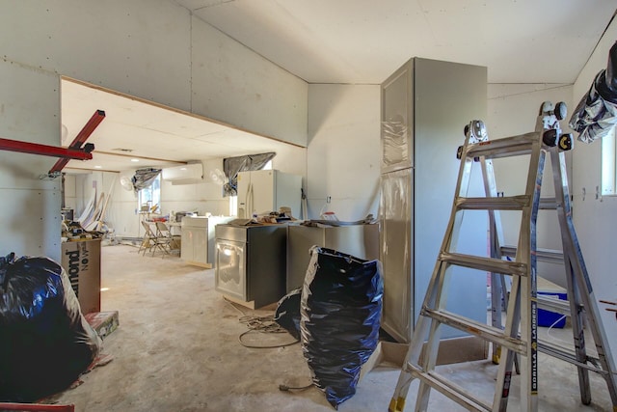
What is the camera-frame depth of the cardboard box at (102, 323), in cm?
251.8
